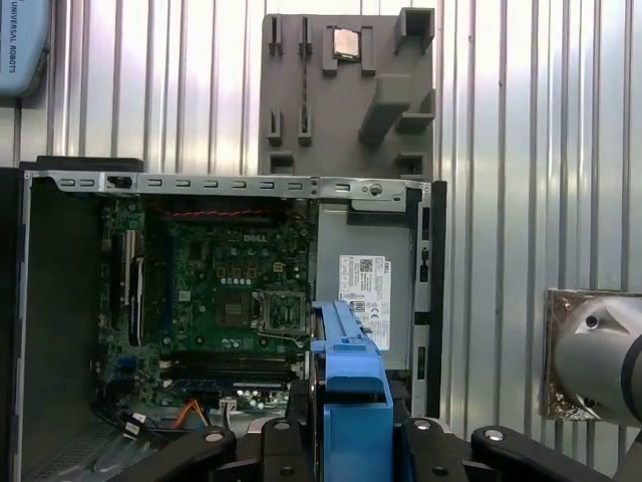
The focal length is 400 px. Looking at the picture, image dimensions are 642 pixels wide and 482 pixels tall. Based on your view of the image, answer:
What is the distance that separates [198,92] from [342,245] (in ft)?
0.98

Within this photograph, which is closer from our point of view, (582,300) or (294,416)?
(294,416)

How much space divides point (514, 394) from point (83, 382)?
504mm

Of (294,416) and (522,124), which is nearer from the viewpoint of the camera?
(294,416)

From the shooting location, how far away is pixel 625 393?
1.278 ft

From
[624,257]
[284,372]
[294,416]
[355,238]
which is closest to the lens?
[294,416]

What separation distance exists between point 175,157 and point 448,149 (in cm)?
33.6

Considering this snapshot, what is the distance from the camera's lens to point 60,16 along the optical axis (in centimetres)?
48.7

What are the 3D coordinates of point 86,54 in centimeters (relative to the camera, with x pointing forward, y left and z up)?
(48.8, 28.9, 23.9)

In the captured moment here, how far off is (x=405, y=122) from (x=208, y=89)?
0.798ft

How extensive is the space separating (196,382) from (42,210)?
0.24 metres

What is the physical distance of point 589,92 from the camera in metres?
0.49

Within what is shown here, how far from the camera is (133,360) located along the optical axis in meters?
0.46

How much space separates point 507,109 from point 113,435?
59.7cm

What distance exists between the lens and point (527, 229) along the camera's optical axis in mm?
489

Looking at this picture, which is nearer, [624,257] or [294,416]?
[294,416]

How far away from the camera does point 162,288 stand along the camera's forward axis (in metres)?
0.44

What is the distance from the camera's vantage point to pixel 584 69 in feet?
1.62

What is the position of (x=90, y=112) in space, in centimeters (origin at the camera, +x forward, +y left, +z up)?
(48.6, 28.2, 16.6)

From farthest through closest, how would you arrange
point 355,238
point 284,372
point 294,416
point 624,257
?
point 624,257 > point 284,372 > point 355,238 > point 294,416

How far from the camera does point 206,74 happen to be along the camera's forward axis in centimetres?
48.7

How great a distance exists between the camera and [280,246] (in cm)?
47.0

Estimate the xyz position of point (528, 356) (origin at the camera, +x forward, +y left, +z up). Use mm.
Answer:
(487, -258, -136)
